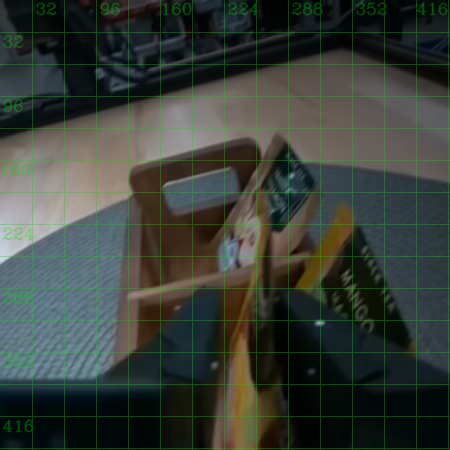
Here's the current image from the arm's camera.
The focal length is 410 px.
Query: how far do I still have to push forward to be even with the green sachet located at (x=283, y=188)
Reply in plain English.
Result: The green sachet located at (x=283, y=188) is 2.6 in ahead.
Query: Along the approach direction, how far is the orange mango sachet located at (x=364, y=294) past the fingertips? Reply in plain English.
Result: 0.3 in ahead.
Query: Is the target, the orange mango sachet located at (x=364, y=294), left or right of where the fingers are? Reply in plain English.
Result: My answer: right.
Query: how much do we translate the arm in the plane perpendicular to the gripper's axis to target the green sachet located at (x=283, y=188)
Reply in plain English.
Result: Move 0.8 in to the right and 0.5 in up to align with the green sachet located at (x=283, y=188).
